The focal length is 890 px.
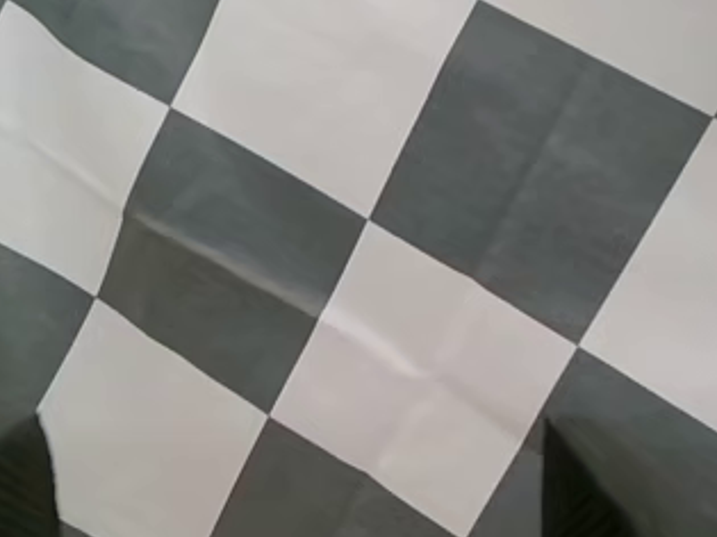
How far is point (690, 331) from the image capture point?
511mm

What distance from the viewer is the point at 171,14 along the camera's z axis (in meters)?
0.589

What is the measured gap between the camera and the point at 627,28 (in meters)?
0.501

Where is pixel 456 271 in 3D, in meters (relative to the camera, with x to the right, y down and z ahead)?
(0.063, 0.002, 0.563)

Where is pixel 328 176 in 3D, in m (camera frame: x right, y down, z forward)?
(-0.019, -0.061, 0.580)

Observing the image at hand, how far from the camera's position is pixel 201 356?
63.1 centimetres

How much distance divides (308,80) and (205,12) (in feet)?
0.279

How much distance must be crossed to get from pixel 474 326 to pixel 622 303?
9.5 cm

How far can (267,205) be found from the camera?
1.960 ft

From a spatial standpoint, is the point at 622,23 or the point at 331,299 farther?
the point at 331,299

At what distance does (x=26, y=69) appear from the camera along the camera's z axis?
628mm

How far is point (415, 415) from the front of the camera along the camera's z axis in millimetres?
592

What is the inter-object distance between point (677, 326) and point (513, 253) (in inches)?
4.17

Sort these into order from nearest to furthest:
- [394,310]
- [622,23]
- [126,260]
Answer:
[622,23] → [394,310] → [126,260]

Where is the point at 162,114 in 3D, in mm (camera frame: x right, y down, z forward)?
(-134, -106, 605)

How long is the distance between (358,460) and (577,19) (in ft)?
1.058

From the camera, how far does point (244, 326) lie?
2.028 ft

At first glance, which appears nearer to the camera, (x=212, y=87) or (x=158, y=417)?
(x=212, y=87)

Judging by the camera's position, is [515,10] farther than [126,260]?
No

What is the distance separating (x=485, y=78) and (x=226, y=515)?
0.358 metres

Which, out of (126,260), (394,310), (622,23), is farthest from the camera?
(126,260)

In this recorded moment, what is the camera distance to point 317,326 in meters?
0.603

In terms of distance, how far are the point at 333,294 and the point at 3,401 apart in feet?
0.901
